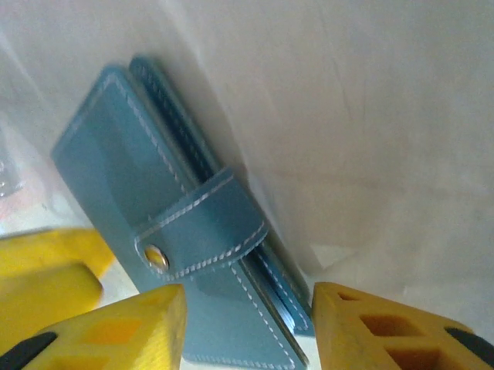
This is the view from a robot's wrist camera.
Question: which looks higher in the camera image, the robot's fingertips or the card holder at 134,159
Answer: In the camera image, the card holder at 134,159 appears higher than the robot's fingertips.

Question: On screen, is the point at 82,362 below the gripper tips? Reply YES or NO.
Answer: YES.

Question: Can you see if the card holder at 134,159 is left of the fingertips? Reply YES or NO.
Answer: YES

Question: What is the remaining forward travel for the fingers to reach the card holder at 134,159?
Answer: 1.1 centimeters from the fingertips.

